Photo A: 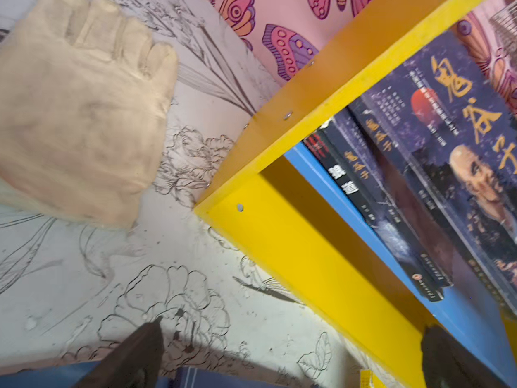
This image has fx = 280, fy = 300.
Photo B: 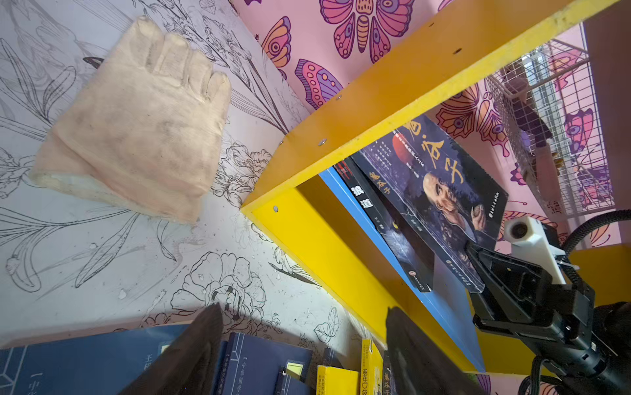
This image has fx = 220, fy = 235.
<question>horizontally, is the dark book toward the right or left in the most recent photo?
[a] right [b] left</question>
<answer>a</answer>
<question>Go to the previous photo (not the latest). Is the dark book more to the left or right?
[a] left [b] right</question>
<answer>b</answer>
